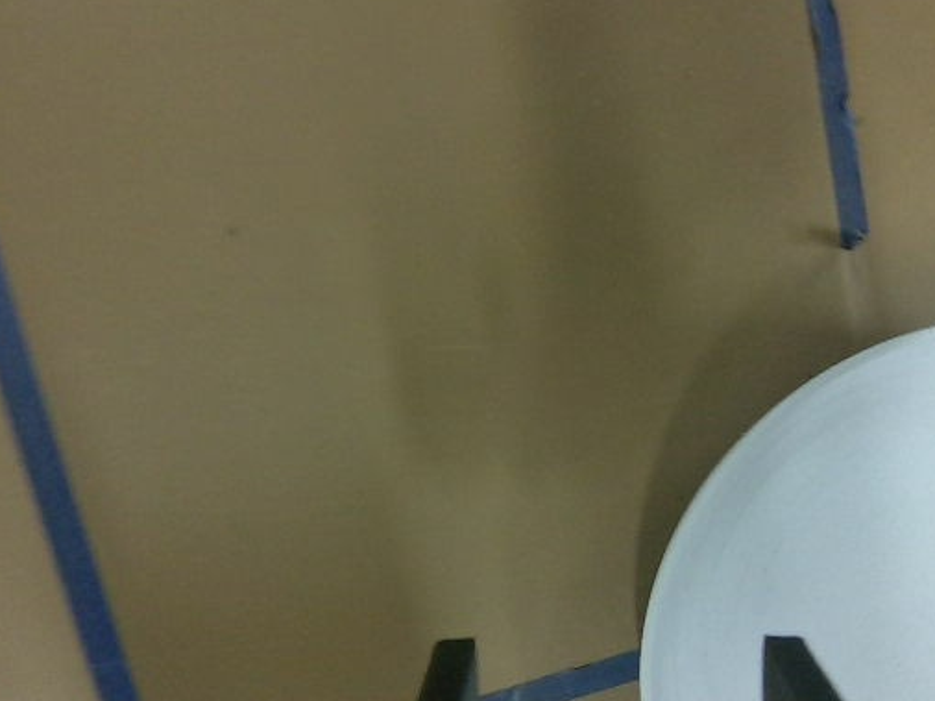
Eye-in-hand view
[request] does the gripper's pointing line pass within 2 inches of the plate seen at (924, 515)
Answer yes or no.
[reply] No
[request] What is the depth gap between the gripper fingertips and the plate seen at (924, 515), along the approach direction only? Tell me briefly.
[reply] About 4.9 inches.
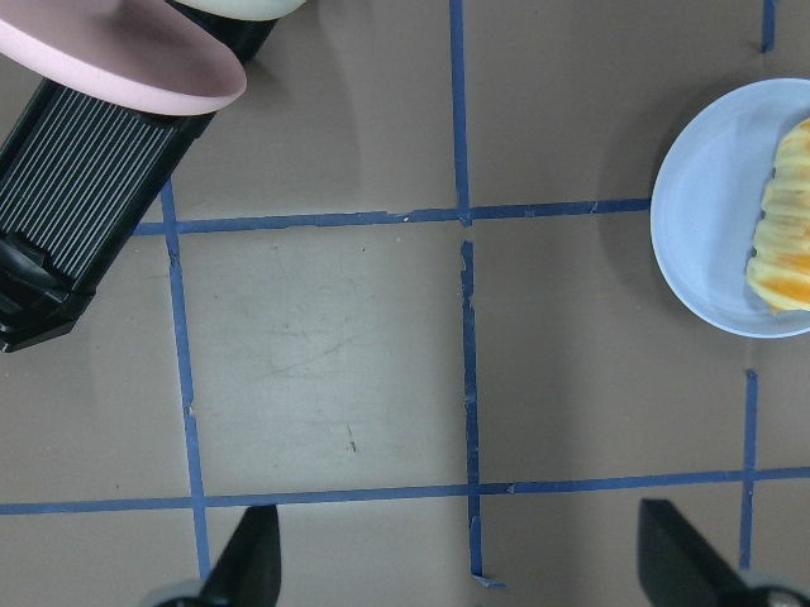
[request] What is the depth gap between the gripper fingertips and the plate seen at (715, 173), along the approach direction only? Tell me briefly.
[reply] About 13.1 inches.
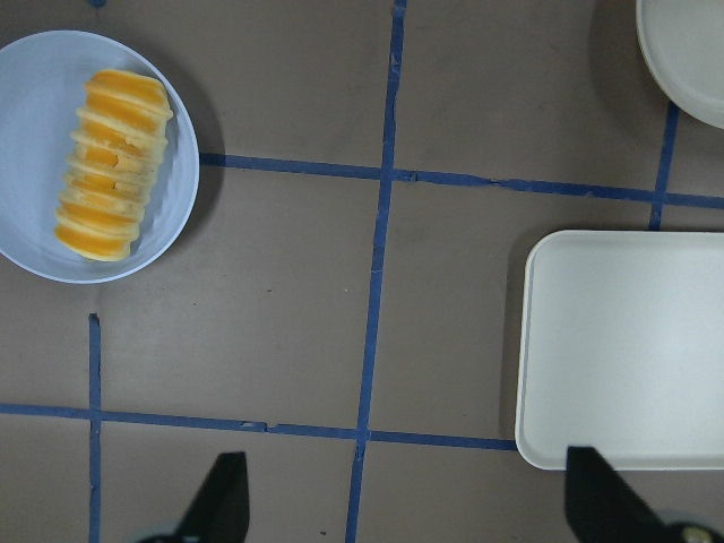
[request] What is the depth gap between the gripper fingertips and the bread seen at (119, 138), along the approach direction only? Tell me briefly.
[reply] About 10.1 inches.
